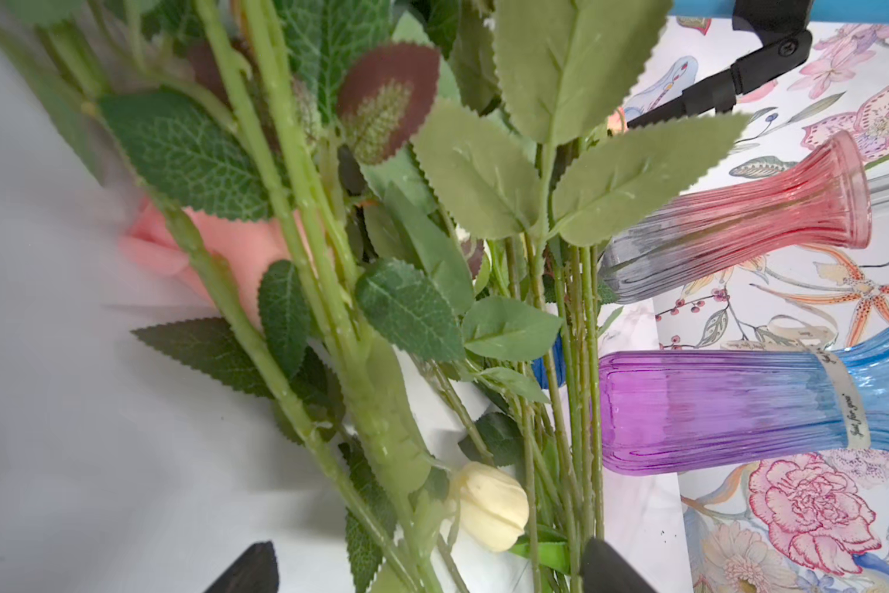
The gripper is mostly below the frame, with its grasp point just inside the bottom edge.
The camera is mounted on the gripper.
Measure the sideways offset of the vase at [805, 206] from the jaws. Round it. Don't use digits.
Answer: Right: thirty-two centimetres.
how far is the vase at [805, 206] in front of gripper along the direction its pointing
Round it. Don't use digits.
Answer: Twenty-nine centimetres.
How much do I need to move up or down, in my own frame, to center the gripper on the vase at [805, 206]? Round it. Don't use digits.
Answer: Up: three centimetres.
